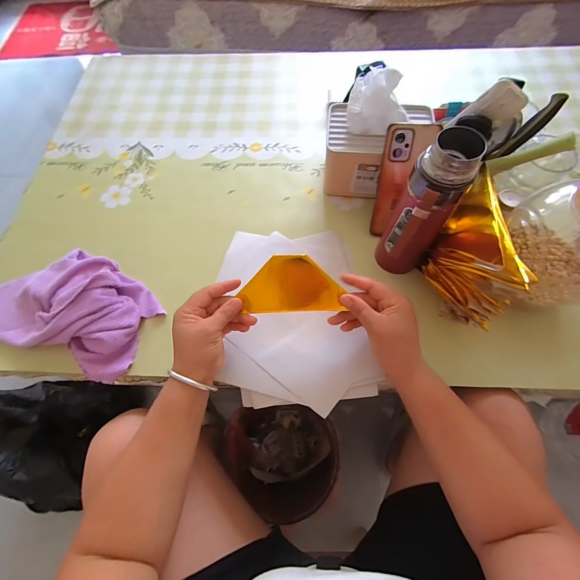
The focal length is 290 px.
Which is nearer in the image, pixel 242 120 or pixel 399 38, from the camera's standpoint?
pixel 242 120

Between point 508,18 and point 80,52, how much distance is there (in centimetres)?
226.2

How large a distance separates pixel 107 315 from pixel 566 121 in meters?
0.939

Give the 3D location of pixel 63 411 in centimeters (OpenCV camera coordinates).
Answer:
(-51.9, 27.8, 66.2)

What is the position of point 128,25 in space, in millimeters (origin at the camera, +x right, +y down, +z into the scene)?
(-561, -920, 1007)

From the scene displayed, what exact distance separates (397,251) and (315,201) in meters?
0.200

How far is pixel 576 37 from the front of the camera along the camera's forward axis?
0.954 meters

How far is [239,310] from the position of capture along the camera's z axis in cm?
37.8

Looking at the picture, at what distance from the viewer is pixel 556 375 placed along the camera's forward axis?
16.63 inches

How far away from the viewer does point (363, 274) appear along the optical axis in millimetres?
464

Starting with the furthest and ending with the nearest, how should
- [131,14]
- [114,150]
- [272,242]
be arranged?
[131,14] > [114,150] > [272,242]

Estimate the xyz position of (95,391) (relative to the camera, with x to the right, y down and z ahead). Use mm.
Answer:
(-483, 252, 718)

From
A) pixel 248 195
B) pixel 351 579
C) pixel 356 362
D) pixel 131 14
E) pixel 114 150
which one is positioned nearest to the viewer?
pixel 351 579

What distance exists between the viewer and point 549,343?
0.427 meters

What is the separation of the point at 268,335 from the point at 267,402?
0.091 metres

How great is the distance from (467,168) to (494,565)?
0.399m

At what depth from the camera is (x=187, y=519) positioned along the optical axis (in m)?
0.373

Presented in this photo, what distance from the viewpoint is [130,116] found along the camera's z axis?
0.632 meters

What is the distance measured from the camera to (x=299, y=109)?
620mm

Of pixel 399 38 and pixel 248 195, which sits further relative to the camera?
pixel 399 38

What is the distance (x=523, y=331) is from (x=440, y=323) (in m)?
0.125

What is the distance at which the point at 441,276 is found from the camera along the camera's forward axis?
40.7 centimetres
